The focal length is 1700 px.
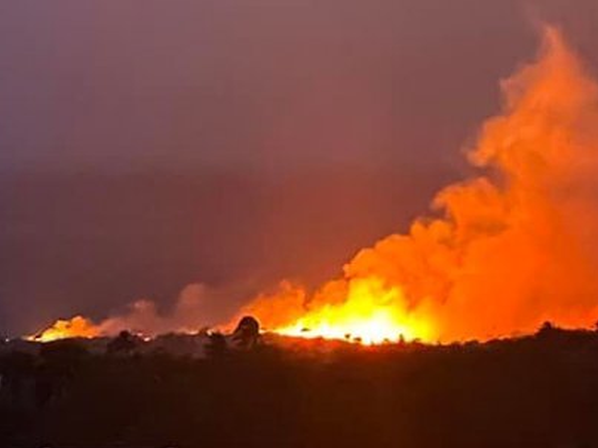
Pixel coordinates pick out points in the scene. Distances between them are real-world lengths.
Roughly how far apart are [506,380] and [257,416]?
15.5 m

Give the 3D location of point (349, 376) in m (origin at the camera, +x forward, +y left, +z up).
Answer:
(63.17, -1.87, -5.66)

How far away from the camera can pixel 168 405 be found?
6020cm

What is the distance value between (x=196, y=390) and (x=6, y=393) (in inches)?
275

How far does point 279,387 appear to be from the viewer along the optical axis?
60.5 m

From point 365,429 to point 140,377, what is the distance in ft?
36.0

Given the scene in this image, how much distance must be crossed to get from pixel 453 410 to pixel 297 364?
642cm

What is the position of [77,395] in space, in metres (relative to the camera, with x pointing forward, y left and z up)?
(62.18, 8.11, -6.29)

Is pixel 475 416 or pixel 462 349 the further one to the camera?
pixel 462 349

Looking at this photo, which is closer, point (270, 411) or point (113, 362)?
point (270, 411)

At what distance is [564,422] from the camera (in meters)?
73.8

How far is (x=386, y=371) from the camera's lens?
6588cm

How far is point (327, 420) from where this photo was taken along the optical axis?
57069 mm

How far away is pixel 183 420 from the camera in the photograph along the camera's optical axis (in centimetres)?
5796

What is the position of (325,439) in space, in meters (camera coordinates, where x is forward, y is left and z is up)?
(55.79, -0.88, -7.09)

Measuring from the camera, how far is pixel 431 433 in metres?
58.8

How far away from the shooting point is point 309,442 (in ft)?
182

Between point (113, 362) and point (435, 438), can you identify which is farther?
point (113, 362)

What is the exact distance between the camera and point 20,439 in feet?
174

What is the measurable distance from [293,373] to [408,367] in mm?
7111

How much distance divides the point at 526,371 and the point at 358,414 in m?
17.8
